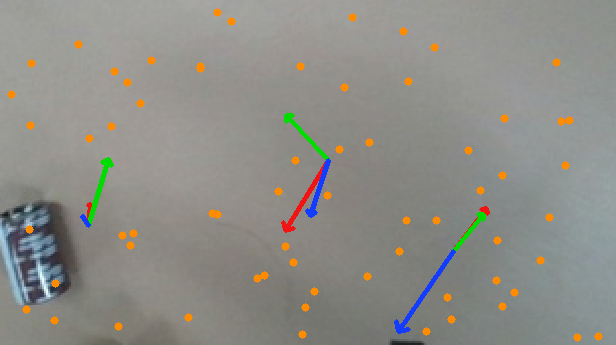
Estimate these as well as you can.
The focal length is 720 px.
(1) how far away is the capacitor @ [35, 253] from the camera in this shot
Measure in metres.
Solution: 0.364 metres
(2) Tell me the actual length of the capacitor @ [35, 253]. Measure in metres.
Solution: 0.051 metres
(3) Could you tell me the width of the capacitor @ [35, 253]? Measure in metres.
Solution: 0.029 metres
